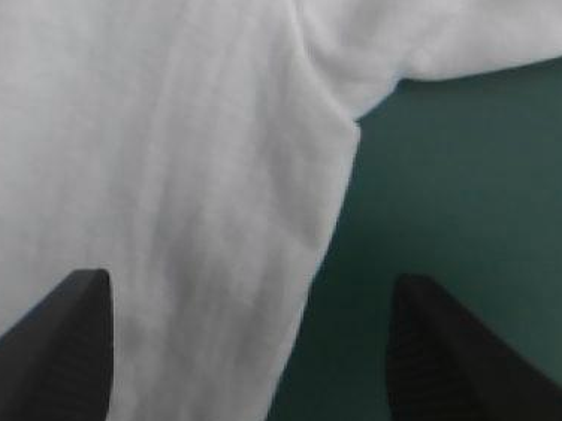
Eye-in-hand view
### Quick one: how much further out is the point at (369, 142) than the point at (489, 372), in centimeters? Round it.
7 cm.

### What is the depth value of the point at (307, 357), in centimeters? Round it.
17 cm.

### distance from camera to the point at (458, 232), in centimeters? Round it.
17 cm.

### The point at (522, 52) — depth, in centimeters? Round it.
17 cm.

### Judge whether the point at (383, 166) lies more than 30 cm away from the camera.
No.

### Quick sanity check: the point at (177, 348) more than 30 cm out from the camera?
No.

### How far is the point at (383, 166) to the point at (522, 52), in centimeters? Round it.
4 cm.

